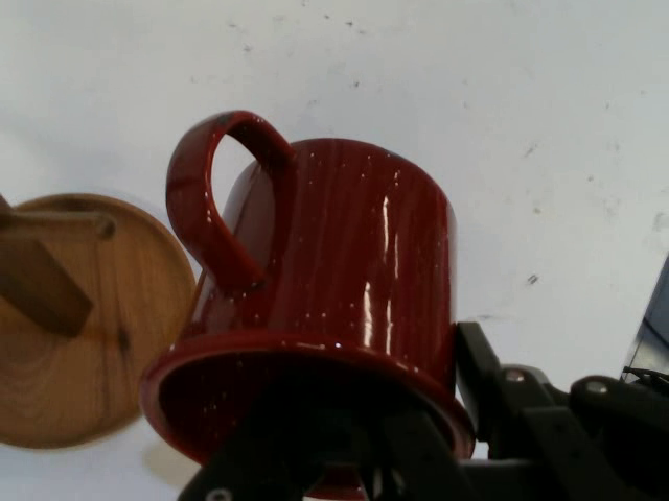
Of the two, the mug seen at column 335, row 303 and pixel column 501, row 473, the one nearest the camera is pixel column 501, row 473.
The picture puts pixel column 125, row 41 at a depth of 44.9 cm.
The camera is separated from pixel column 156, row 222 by 38.6 cm.
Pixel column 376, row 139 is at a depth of 43.1 cm.
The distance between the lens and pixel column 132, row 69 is 44.1 cm.
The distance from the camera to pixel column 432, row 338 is 14.8 cm.
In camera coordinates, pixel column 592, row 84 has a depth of 45.6 cm.
